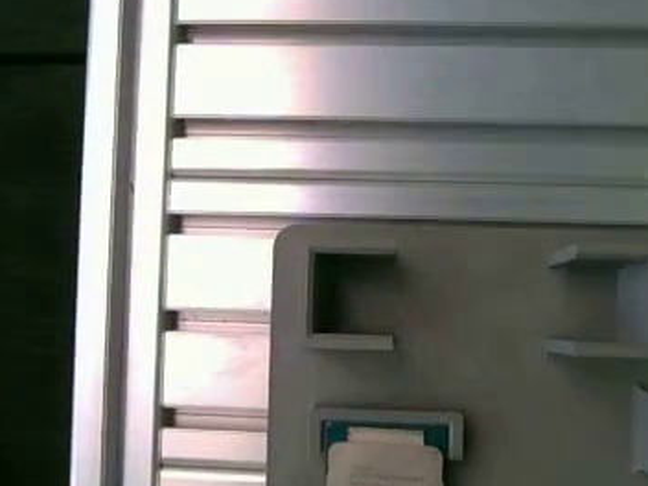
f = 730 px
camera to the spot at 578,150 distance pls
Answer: Approximately 11.7 inches
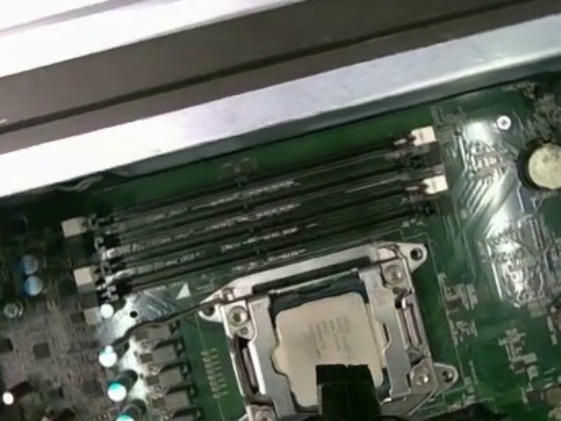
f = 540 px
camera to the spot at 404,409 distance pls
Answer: Approximately 9.3 inches
